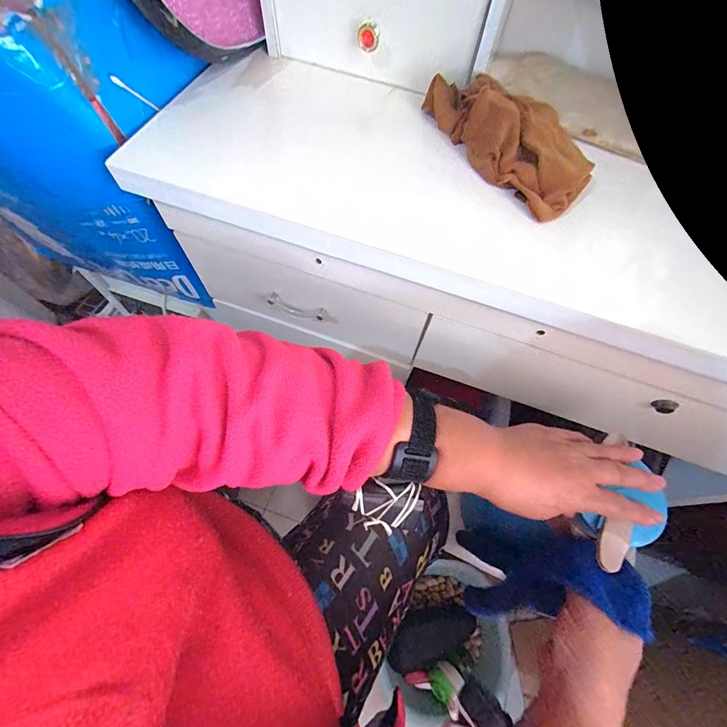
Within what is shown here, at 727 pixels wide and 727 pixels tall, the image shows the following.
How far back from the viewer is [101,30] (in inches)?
11.56

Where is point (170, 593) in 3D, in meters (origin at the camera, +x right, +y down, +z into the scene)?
(-0.105, 0.125, 0.191)

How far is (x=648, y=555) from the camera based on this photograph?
2.822 feet

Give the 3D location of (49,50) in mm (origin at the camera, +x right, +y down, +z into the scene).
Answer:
(-255, -254, 285)

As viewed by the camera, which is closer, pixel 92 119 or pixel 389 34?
pixel 92 119

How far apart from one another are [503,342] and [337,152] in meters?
0.31

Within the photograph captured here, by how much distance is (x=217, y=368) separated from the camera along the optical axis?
216 millimetres

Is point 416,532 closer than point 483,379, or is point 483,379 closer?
point 416,532

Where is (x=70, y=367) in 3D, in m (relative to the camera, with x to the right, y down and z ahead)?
(-0.146, 0.002, 0.175)

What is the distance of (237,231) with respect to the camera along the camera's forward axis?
13.36 inches

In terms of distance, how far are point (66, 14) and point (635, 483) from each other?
60.4cm

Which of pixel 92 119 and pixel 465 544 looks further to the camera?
pixel 465 544

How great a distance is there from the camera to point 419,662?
2.159 feet

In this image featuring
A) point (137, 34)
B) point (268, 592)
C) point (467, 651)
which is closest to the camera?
point (268, 592)

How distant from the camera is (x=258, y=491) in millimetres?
830

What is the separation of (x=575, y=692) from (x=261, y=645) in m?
0.23

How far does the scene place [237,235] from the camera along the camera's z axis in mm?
346

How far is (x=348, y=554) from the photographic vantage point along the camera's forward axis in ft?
1.24

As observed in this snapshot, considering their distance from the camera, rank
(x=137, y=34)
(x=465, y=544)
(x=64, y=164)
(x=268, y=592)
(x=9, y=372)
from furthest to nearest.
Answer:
(x=465, y=544), (x=64, y=164), (x=137, y=34), (x=268, y=592), (x=9, y=372)

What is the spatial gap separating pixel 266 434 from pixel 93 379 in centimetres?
9.6

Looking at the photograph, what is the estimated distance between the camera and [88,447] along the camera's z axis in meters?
0.17

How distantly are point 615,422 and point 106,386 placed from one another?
498mm

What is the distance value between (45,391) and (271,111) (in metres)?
0.40
